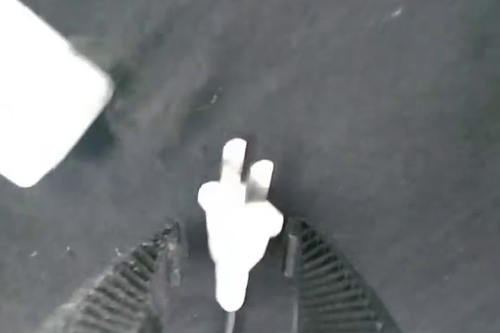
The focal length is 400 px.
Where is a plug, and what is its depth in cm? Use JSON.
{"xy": [236, 212], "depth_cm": 11.1}
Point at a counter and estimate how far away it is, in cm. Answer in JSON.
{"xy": [378, 83], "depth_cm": 10.2}
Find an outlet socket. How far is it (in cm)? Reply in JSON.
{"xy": [16, 91], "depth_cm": 8.8}
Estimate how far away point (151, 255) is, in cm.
10.7
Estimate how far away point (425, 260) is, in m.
0.126
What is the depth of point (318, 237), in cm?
11.2
